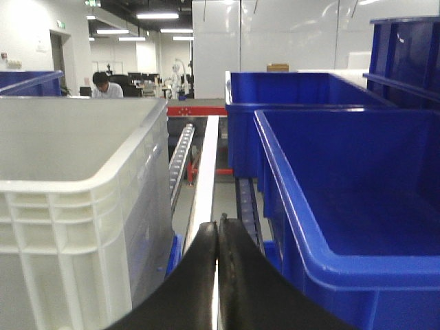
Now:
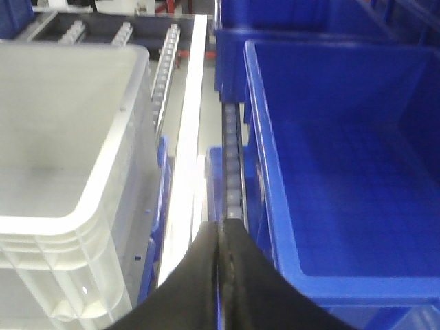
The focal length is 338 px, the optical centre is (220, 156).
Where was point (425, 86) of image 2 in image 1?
[433, 147]
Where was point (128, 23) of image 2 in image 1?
hidden
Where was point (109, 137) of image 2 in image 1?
[128, 140]
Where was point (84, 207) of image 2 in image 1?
[100, 176]
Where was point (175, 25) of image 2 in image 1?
[190, 125]
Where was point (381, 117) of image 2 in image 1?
[395, 182]
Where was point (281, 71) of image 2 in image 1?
[290, 137]
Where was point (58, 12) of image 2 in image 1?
hidden
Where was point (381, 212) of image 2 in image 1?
hidden
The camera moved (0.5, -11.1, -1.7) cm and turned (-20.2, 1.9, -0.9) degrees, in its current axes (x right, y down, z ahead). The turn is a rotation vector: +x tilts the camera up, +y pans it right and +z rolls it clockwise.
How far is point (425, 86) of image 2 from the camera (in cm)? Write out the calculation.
Same point in image 1: (433, 147)
Lens distortion: small
Without the rotation = (433, 147) rotated by (20.2, -1.9, 0.9) degrees = (433, 26)
Shift in y = 26 − 86 = -60 px
Pixels from centre = 26 − 156 = -130 px
Depth = (focal length × move down − pixels from centre × move ahead) ÷ shift = (338 × (-11.1) − (-130) × (-1.7)) ÷ (-60) = (-3751.8 − 221) ÷ (-60) = -3972.8 ÷ (-60) = 66.2 cm
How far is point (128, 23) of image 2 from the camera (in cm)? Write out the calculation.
Same point in image 1: hidden, so can't triangulate
Estimated depth ≈ 121.1 cm
